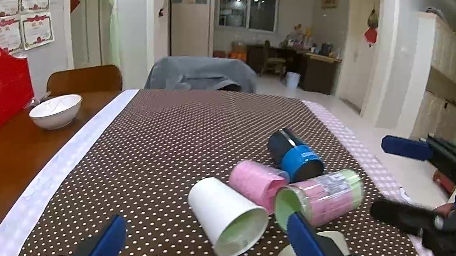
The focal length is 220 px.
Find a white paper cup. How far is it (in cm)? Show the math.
Pixel: (246, 224)
Endpoints: (211, 177), (249, 248)
Apparent span = sqrt((249 - 211)**2 + (248 - 177)**2) = 81 px
Actual span ~ 10.1 cm
Depth = focal length * actual span / apparent span = 220 * 10.1 / 81 = 27.4 cm
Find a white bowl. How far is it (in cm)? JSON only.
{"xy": [49, 121], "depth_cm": 46.9}
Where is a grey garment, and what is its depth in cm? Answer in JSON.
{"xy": [182, 72], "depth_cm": 96.1}
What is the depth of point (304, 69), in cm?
354.7
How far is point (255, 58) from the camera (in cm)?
432.7
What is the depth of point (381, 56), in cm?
217.3
